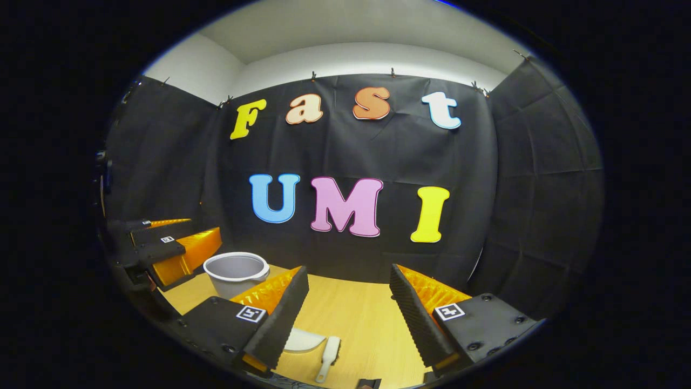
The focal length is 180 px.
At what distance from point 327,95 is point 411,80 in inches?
17.41

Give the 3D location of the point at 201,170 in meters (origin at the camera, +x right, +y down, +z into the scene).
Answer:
(-1.040, -0.226, 0.902)

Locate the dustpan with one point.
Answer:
[303,340]

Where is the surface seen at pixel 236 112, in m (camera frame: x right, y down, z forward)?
(-0.765, -0.682, 0.874)

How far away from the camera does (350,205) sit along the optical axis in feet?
2.531

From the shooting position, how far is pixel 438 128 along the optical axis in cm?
65.4

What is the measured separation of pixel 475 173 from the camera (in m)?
0.618

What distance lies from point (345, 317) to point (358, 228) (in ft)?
1.466

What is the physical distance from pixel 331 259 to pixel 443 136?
86.0 cm

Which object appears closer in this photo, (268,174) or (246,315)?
(246,315)

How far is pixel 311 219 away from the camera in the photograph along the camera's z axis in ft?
2.685

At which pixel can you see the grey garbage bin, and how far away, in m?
(237, 270), 0.505 m

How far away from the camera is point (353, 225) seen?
2.558ft

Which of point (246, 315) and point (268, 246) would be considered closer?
point (246, 315)

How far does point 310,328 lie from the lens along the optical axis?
0.413 meters

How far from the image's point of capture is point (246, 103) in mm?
857

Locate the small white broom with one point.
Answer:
(329,356)

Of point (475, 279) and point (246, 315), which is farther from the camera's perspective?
point (475, 279)

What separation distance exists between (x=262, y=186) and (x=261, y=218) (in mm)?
201

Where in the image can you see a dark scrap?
(367, 383)

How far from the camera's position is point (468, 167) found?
63.2 centimetres
